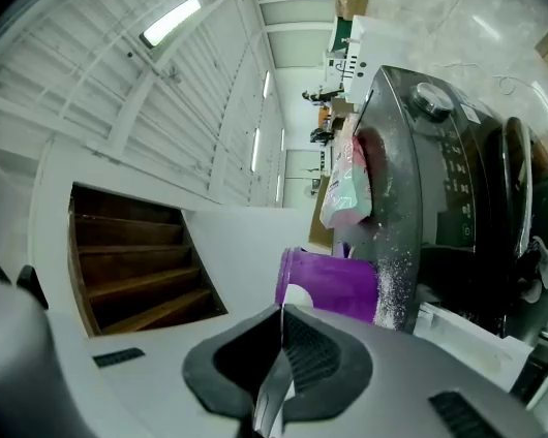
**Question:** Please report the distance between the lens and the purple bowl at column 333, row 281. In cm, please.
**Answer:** ~23 cm.

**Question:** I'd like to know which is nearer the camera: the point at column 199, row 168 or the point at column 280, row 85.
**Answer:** The point at column 199, row 168.

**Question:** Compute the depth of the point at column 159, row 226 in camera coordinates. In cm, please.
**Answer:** ~142 cm.

